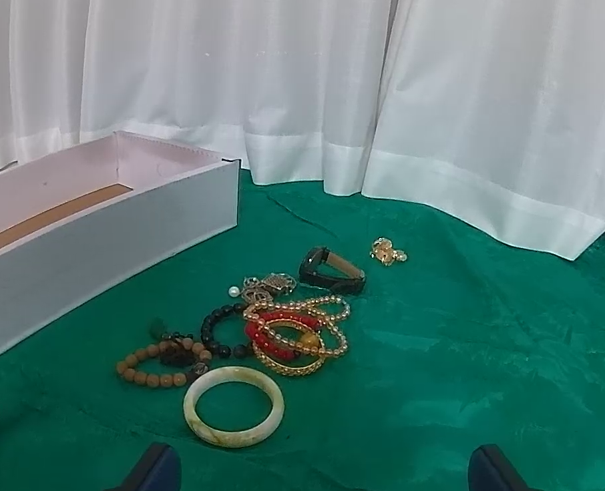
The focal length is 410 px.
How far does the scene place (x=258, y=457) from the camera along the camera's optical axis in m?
0.271

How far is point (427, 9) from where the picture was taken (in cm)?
60.0

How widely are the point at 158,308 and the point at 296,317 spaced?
0.150 metres

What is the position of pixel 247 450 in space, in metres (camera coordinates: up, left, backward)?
(-0.152, 0.043, -0.279)

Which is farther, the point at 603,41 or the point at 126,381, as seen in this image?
the point at 603,41

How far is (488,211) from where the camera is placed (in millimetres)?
684

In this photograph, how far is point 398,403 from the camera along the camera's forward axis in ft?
1.084

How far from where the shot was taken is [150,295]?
1.448 feet

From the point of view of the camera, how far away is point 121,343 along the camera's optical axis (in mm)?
366

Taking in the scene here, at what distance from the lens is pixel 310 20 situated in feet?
2.204

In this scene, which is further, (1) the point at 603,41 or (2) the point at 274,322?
(1) the point at 603,41

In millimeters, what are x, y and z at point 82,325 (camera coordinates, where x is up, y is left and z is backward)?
(-74, 233, -384)

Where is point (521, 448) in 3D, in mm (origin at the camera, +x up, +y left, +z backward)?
(-168, -191, -287)

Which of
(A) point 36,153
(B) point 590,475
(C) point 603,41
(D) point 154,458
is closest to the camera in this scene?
(D) point 154,458

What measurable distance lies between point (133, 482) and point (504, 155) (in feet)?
2.372

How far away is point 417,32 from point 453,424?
2.013ft

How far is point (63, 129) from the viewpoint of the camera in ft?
2.782

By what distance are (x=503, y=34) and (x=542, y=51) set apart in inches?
2.85

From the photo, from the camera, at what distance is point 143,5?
719 millimetres

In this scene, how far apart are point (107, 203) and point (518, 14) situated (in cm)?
68.4

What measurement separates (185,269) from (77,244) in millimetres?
145

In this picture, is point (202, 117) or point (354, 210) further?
point (202, 117)

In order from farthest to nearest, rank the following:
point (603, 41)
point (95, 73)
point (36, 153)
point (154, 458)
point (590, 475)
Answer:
point (36, 153)
point (95, 73)
point (603, 41)
point (590, 475)
point (154, 458)
